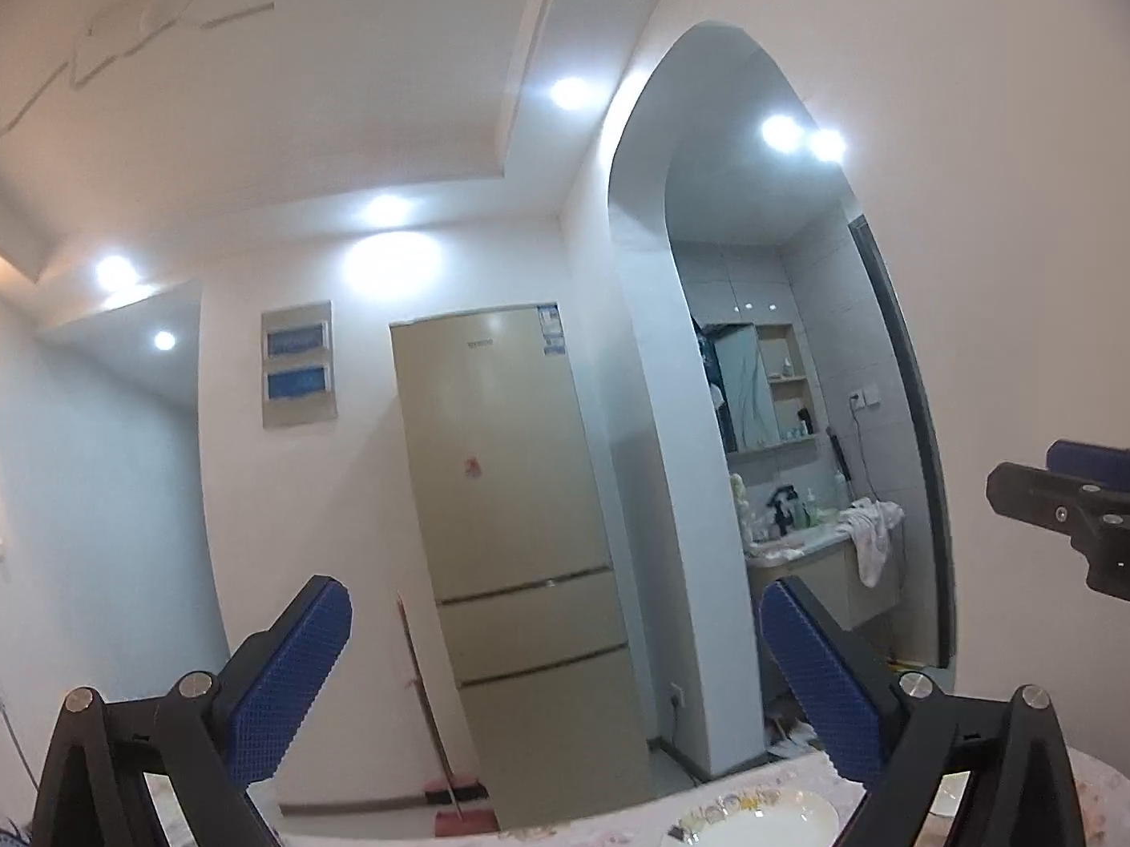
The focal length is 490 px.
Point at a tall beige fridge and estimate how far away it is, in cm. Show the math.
Pixel: (502, 471)
Endpoints: (432, 582), (607, 545)
Apparent span = √((607 − 432)² + (582 − 545)²) = 179 px
Physical span ≈ 50.3 cm
Distance from the camera = focal length × physical span / apparent span = 490 × 50.3 / 179 = 137.7 cm
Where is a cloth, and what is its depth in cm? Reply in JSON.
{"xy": [871, 522], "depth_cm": 162.4}
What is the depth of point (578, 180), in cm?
185.4
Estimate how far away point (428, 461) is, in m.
1.329
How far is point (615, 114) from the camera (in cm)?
141.6
